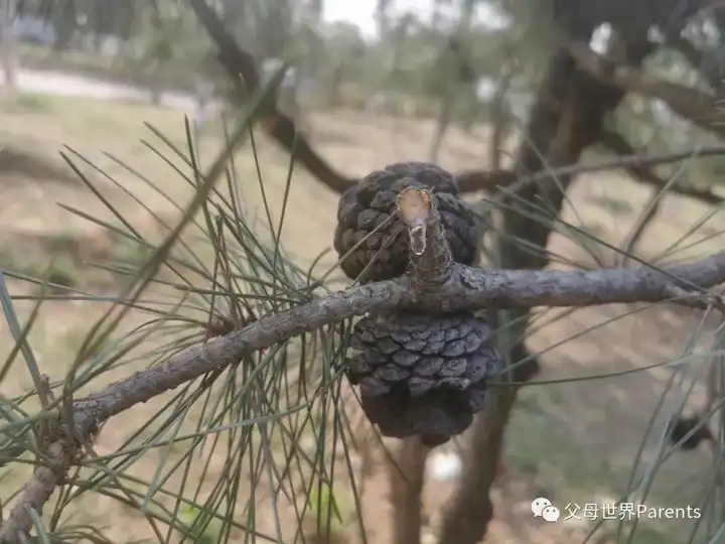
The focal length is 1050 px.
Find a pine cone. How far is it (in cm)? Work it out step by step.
Position in the image: (422, 373)
Edge pixels: (347, 373), (502, 367)
Size in the image = √((502 − 347)² + (373 − 367)²) = 155 px
True size ≈ 5.1 cm
Distance = focal length × true size ÷ size in the image = 1050 × 5.1 ÷ 155 = 34.5 cm
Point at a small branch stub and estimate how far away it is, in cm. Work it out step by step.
Position in the image: (424, 236)
Edge pixels: (412, 186), (436, 282)
Size in the image = √((436 − 412)² + (282 − 186)²) = 99 px
True size ≈ 2.9 cm
Distance = focal length × true size ÷ size in the image = 1050 × 2.9 ÷ 99 = 30.8 cm
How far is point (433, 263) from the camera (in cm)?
32.2
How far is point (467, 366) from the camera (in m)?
0.341
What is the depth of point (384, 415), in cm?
35.1
